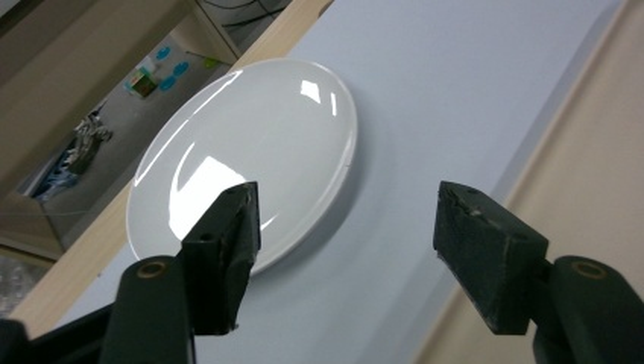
> What is the depth value of the plate near [243, 163]?
1: 129 millimetres
2: 267 millimetres
3: 63 millimetres
4: 30 millimetres
2: 267 millimetres
> What is the depth value of the surface at [31, 166]?
1: 4979 millimetres
2: 1117 millimetres
3: 3025 millimetres
4: 1838 millimetres
2: 1117 millimetres
> What is the depth value of the surface at [435, 153]?
1: 204 millimetres
2: 125 millimetres
3: 335 millimetres
4: 76 millimetres
1: 204 millimetres
> What is the depth value of the surface at [222, 64]?
1: 1613 millimetres
2: 470 millimetres
3: 871 millimetres
4: 254 millimetres
1: 1613 millimetres
> What is the depth value of the surface at [50, 298]?
1: 321 millimetres
2: 182 millimetres
1: 321 millimetres
